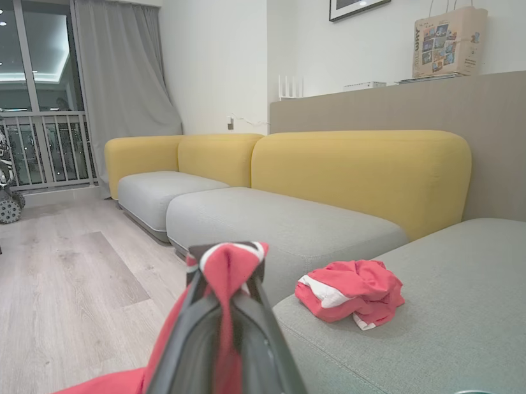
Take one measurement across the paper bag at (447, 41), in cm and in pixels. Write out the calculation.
True size ≈ 30.9 cm
Edge pixels: (415, 40), (483, 44)
Size in the image = √((483 − 415)² + (44 − 40)²) = 68 px
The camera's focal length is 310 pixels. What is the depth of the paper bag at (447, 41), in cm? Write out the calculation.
Distance from the camera = focal length × true size / size in the image = 310 × 30.9 / 68 = 140.9 cm
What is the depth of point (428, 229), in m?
1.150
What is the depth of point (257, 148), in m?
2.034
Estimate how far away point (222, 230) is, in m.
1.299
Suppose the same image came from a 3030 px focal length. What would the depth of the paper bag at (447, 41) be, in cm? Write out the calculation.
Distance from the camera = focal length × true size / size in the image = 3030 × 30.9 / 68 = 1376.9 cm
